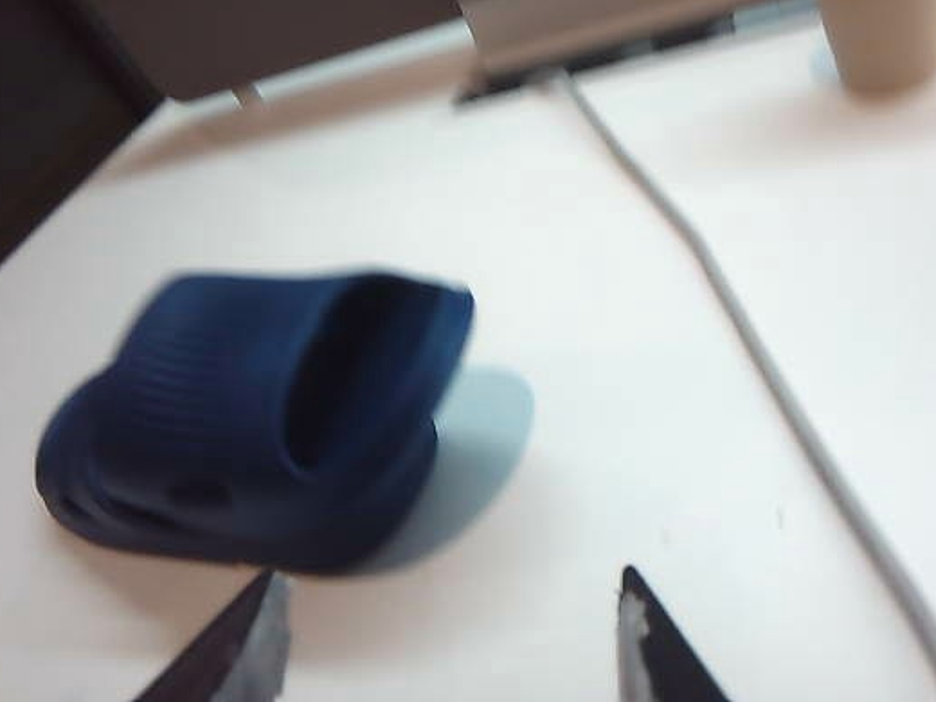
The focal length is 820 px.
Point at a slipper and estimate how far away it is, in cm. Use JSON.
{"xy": [254, 431], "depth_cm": 30.6}
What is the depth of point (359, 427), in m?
0.307
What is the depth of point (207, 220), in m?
0.717
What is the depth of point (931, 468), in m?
0.278
